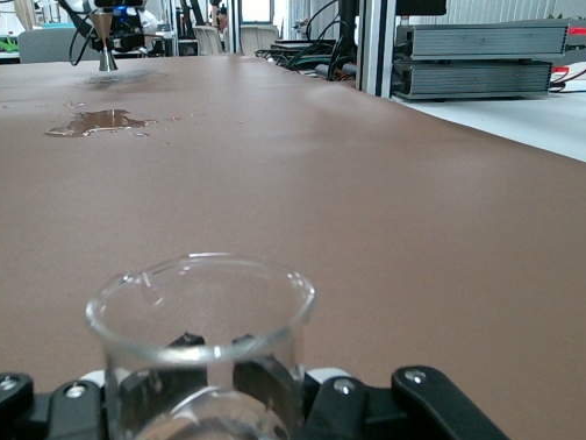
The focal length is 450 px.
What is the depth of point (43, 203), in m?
0.323
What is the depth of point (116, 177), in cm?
37.4
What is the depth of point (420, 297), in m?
0.204
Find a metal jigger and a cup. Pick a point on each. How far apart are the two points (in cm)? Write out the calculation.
Metal jigger: pixel (102, 19), depth ≈ 89.3 cm
Cup: pixel (198, 331), depth ≈ 13.2 cm
Offset in the image plane ≈ 45.9 cm
Depth offset = 89.3 - 13.2 = 76.1 cm
Straight-line distance = sqrt(offset in the image plane^2 + depth offset^2) = sqrt(45.9^2 + 76.1^2) = 88.9 cm
